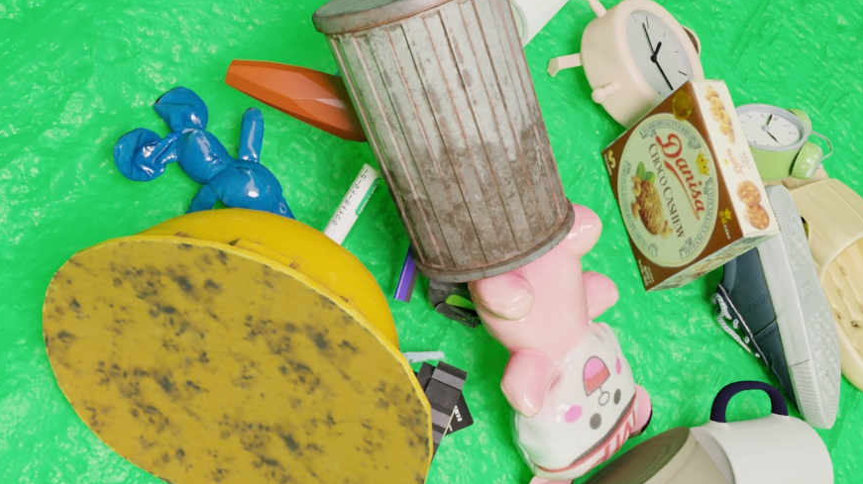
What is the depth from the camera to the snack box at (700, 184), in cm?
79.8
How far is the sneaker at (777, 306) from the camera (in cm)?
81.7
